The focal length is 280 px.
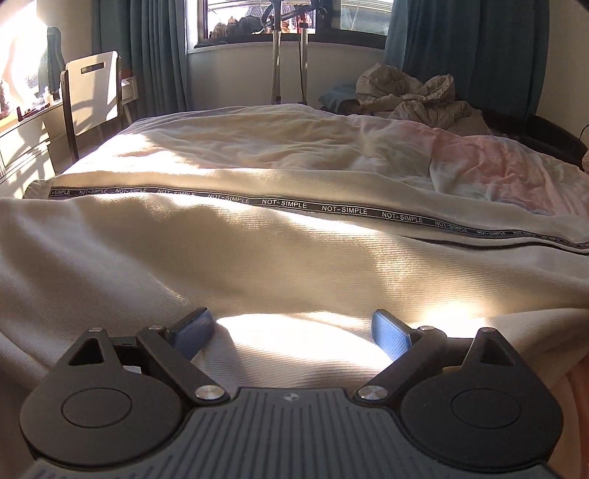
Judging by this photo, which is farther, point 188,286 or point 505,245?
point 505,245

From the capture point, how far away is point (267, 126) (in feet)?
1.463

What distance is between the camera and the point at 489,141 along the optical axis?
0.539m

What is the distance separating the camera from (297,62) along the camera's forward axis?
1.421 meters

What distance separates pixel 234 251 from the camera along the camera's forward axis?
0.169 meters

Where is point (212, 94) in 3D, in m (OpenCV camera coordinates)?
(-0.509, -0.913, 1.530)

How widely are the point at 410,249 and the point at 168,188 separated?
0.223 meters

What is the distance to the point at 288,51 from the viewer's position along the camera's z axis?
4.537 feet

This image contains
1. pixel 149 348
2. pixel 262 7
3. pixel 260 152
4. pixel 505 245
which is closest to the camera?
pixel 149 348

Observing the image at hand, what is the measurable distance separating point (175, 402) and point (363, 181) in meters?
0.252

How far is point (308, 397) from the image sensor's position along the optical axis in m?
0.059

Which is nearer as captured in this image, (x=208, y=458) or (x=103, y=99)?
(x=208, y=458)

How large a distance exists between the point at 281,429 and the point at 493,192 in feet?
1.603

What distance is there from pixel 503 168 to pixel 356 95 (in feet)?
3.128

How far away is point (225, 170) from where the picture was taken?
274 millimetres

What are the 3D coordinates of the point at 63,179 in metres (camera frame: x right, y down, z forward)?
(-0.269, -0.072, 0.235)

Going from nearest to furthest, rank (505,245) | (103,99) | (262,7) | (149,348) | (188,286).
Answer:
1. (149,348)
2. (188,286)
3. (505,245)
4. (103,99)
5. (262,7)

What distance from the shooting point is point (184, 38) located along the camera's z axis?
4.020ft

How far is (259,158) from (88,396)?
0.358 m

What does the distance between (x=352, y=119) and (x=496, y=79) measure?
5.327 ft

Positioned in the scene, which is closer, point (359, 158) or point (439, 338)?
point (439, 338)

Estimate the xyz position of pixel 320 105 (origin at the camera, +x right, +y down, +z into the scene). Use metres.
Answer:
(0.155, -0.805, 1.535)

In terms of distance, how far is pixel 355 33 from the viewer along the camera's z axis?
4.311 ft
